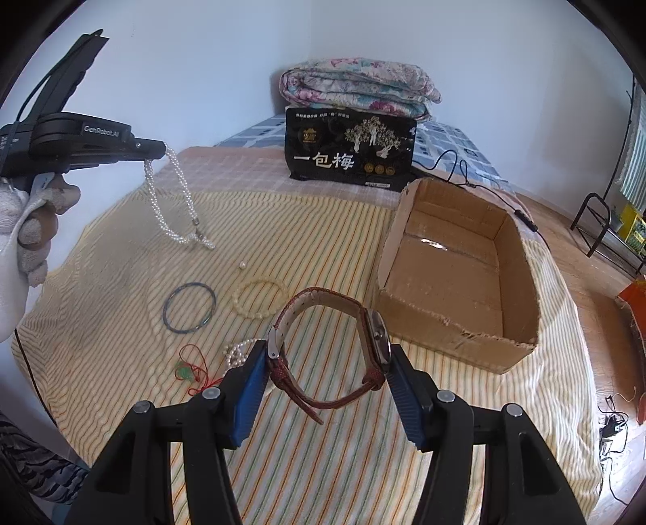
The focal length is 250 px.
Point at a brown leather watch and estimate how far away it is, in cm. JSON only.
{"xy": [373, 336], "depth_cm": 10.6}
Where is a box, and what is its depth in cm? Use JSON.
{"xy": [364, 148], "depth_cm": 39.4}
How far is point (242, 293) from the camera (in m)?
0.264
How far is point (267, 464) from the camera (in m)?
0.154
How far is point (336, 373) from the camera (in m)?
0.209
